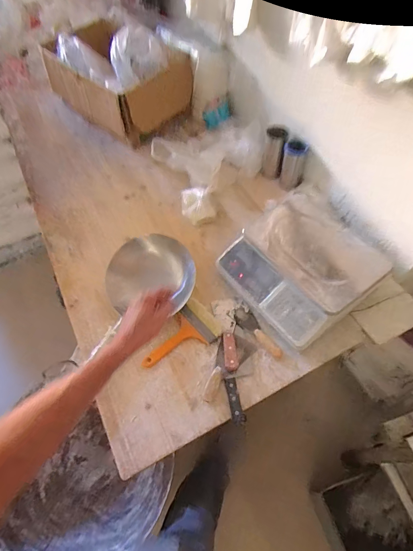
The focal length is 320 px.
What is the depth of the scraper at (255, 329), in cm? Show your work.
Edge pixels: (234, 310), (282, 353)
Actual size ≈ 16.6 cm
Apparent size = √((282 − 234)² + (353 − 310)²) = 64 px
Depth = focal length × actual size ÷ apparent size = 320 × 16.6 ÷ 64 = 83.0 cm
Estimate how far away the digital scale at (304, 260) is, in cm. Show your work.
Edge pixels: (257, 219), (349, 312)
Actual size ≈ 35.1 cm
Apparent size = √((349 − 257)² + (312 − 219)²) = 131 px
Depth = focal length × actual size ÷ apparent size = 320 × 35.1 ÷ 131 = 85.7 cm
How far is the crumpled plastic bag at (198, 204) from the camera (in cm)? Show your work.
Edge pixels: (198, 187), (198, 224)
Actual size ≈ 11.9 cm
Apparent size = 224 − 187 = 37 px
Depth = focal length × actual size ÷ apparent size = 320 × 11.9 ÷ 37 = 102.9 cm
